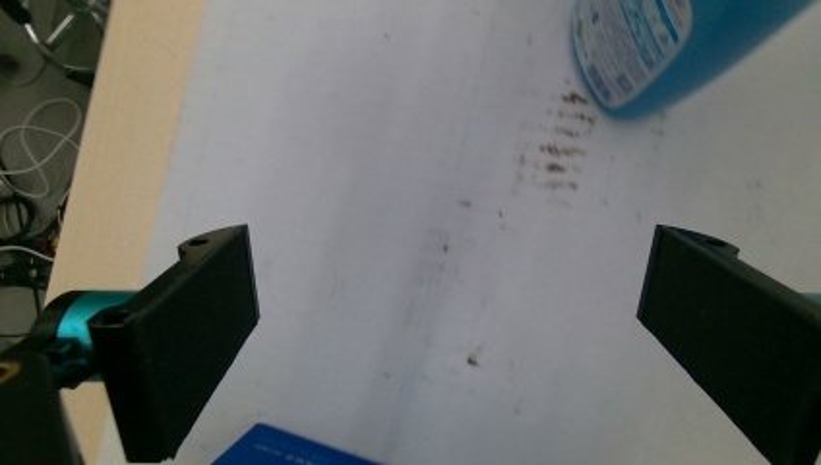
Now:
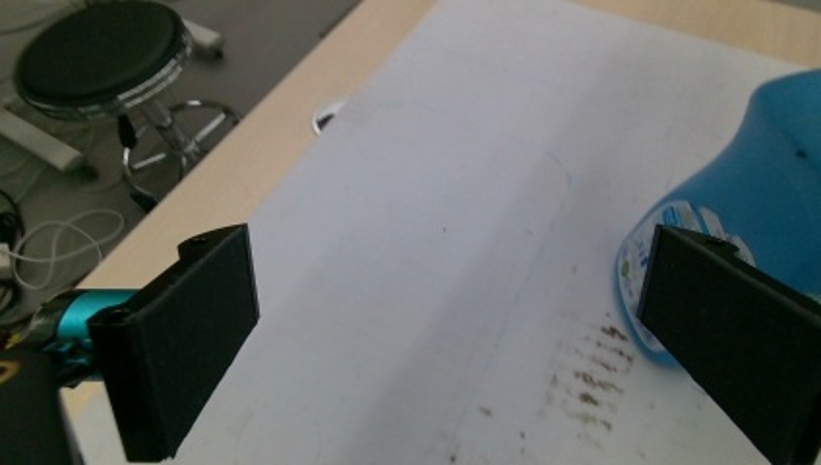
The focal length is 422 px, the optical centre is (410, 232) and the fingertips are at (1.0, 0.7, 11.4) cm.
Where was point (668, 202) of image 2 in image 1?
out of view
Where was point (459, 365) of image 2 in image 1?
[433, 170]
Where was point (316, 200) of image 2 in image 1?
[243, 42]
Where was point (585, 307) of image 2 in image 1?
[544, 79]
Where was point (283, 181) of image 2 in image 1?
[200, 30]
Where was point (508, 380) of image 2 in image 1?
[480, 172]
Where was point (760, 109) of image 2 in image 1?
out of view
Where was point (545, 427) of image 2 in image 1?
[519, 202]
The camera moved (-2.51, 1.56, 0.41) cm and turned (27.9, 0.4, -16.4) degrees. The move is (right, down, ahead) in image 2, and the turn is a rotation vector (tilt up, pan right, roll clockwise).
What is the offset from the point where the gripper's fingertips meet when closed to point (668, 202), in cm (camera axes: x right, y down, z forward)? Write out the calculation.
In image 1: out of view, so can't triangulate
Depth by eye ≈ 22.1 cm
Right of the camera ≈ 13.7 cm
Down from the camera ≈ -1.6 cm
Offset = (right, down, depth) - fingertips = (13.7, -1.6, 22.1) - (1.0, 0.7, 11.4) = (12.7, -2.3, 10.7) cm
Between the fingers? no
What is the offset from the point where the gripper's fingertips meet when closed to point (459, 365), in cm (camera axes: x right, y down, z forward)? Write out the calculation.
In image 1: (433, 170)
Lens distortion: small
Without the rotation = (433, 170) rotated by (-27.9, -0.4, 16.4) degrees = (418, 388)
Disparity in x = 418 - 459 = -41 px
Pixels from centre = 418 - 410 = 8 px
Depth = (focal length * move right - pixels from centre * move ahead) / disparity = (422 * (-2.51) - 8 * 0.41) / (-41) = (-1059.22 - 3.28) / (-41) = -1062.5 / (-41) = 25.9 cm
Right of the camera = (x - centre x) * depth / focal length = (459 - 410) * 25.9 / 422 = 3.0 cm
Down from the camera = (y - centre y) * depth / focal length = (365 - 232) * 25.9 / 422 = 8.2 cm
Offset = (right, down, depth) - fingertips = (3.0, 8.2, 25.9) - (1.0, 0.7, 11.4) = (2.0, 7.5, 14.5) cm
Between the fingers? no
